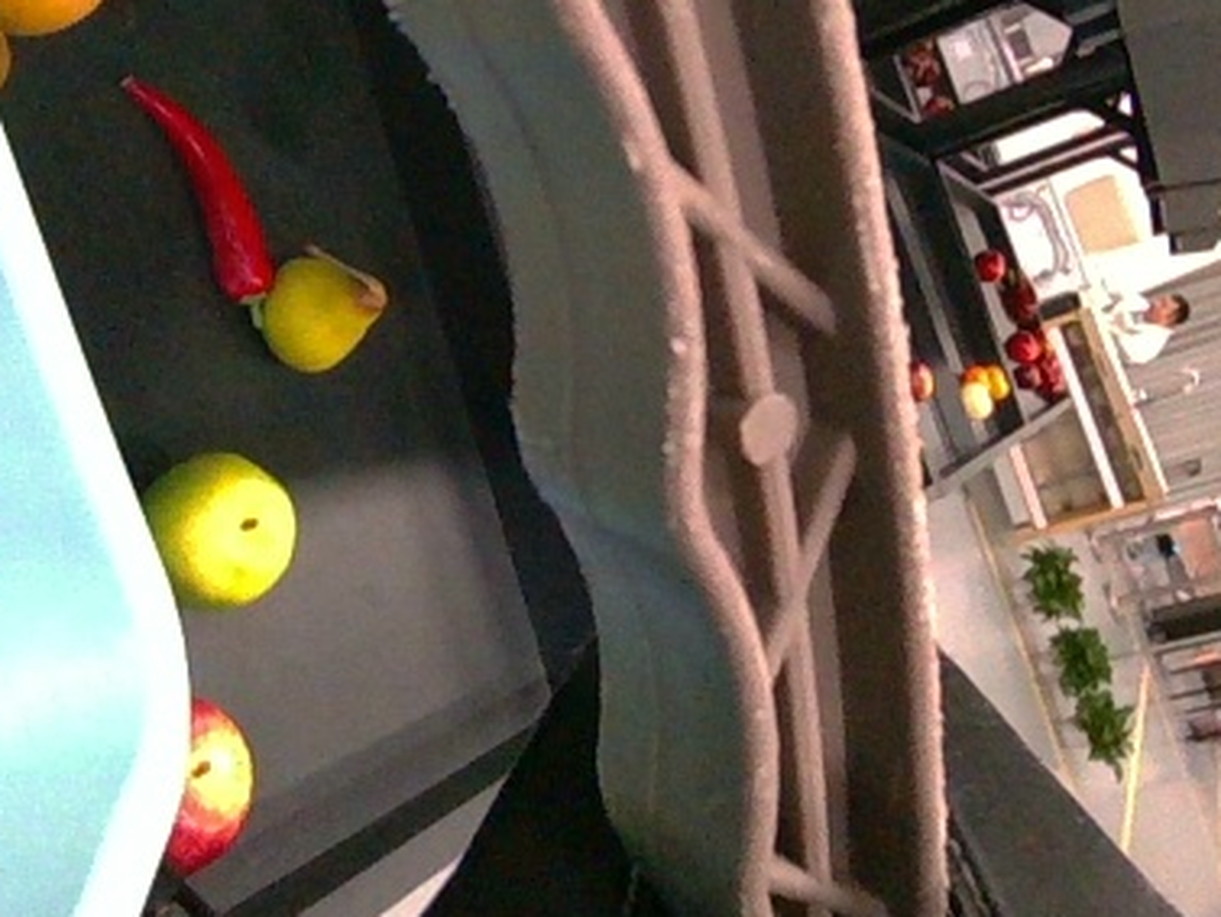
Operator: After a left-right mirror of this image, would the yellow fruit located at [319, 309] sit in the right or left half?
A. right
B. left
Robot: A.
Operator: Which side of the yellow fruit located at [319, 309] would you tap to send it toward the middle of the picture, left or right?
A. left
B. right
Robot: A.
